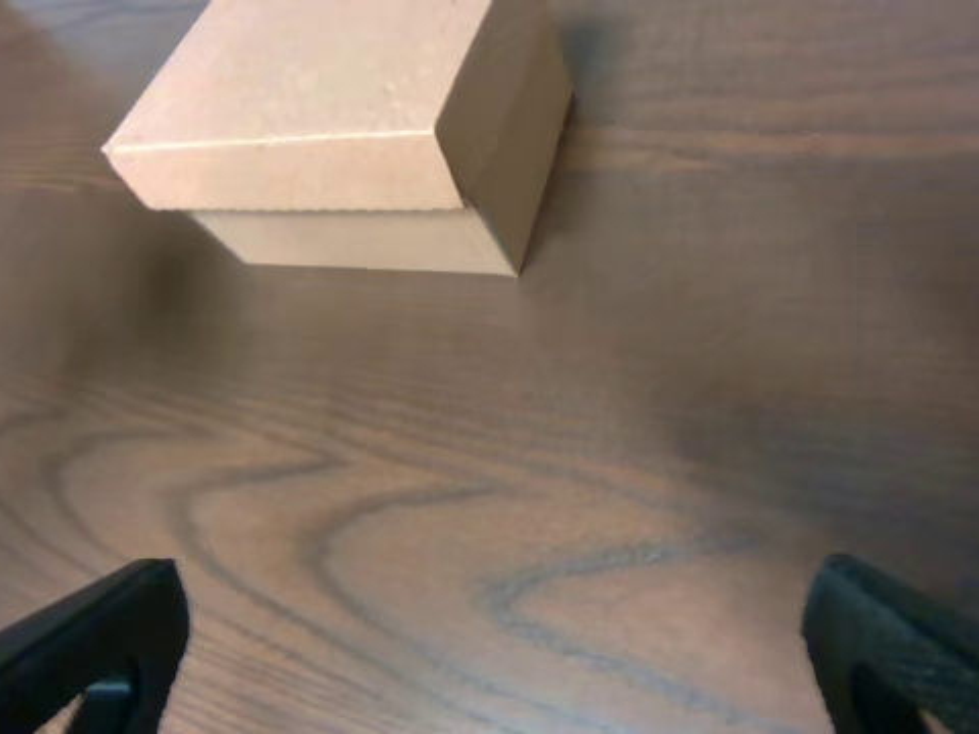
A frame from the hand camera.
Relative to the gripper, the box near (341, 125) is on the left.
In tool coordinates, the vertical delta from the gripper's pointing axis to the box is 47 mm up.
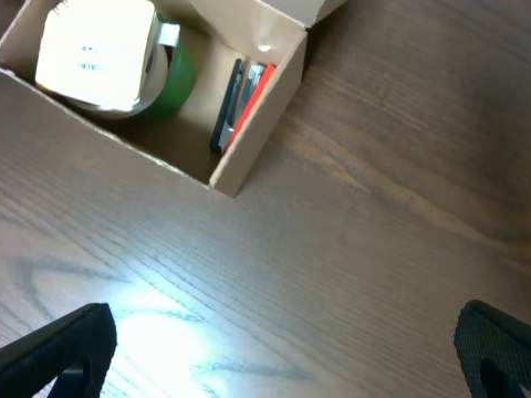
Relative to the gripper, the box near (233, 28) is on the left.
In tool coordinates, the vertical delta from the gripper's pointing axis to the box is 76 mm up.
